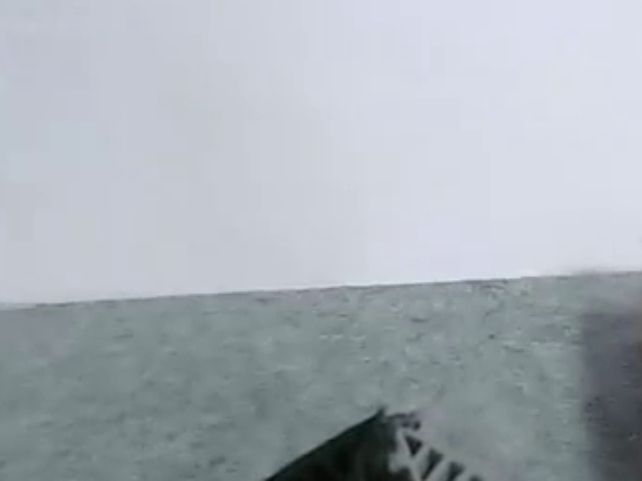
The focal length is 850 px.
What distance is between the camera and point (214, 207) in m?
0.500

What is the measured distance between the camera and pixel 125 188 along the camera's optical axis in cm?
50.6

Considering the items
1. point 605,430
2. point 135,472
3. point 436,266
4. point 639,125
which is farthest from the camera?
point 436,266

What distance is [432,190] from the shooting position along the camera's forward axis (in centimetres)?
46.9

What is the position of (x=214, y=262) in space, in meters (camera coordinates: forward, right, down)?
(0.514, -0.062, 0.013)

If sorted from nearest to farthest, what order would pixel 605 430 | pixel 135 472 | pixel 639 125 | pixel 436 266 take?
pixel 605 430 → pixel 135 472 → pixel 639 125 → pixel 436 266

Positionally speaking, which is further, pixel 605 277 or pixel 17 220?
pixel 17 220

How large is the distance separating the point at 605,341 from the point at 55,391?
0.899 feet

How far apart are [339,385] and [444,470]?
0.290 metres

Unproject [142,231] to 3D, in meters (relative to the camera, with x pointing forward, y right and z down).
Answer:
(0.516, -0.102, -0.004)

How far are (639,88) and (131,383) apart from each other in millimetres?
296

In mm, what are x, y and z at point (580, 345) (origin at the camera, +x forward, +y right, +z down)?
(401, 126, 51)

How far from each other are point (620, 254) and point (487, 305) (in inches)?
3.27

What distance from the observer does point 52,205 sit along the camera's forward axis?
52.0 centimetres

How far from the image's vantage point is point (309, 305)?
0.484 m

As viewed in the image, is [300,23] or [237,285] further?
[237,285]

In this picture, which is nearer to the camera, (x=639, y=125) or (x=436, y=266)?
(x=639, y=125)

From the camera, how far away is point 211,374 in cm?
43.5

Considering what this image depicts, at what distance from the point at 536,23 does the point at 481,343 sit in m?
0.161

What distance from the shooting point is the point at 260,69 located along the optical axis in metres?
0.462

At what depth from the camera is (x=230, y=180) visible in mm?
491

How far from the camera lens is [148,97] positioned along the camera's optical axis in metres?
0.481
